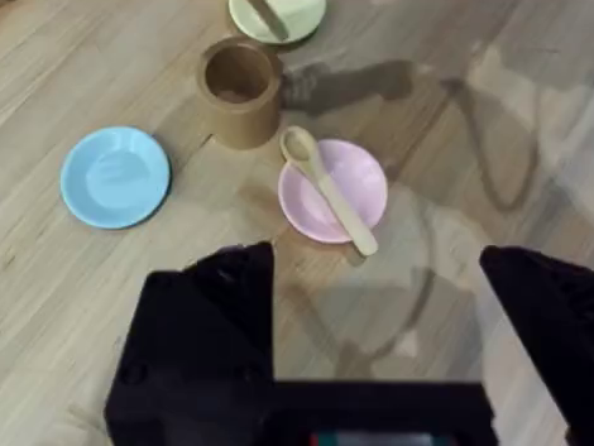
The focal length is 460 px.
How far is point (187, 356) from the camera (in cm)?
9.6
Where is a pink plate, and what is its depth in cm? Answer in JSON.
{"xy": [351, 167], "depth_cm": 34.3}
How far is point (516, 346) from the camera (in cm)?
31.6
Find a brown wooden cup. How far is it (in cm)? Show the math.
Location: (240, 68)
Edges: (235, 147), (241, 37)
Span in pixels = √((241 - 235)² + (147 - 37)²) = 110 px
Real span ≈ 7.6 cm
Depth = focal length × real span / span in pixels = 460 × 7.6 / 110 = 31.8 cm
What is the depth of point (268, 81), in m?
0.320
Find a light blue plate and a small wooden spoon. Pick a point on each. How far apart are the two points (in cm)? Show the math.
Light blue plate: at (116, 173), depth ≈ 34.4 cm
Small wooden spoon: at (298, 143), depth ≈ 33.9 cm
Difference in the image plane ≈ 13.8 cm
Depth difference = 34.4 - 33.9 = 0.5 cm
Straight-line distance = √(difference in the image plane² + depth difference²) = √(13.8² + 0.5²) = 13.8 cm
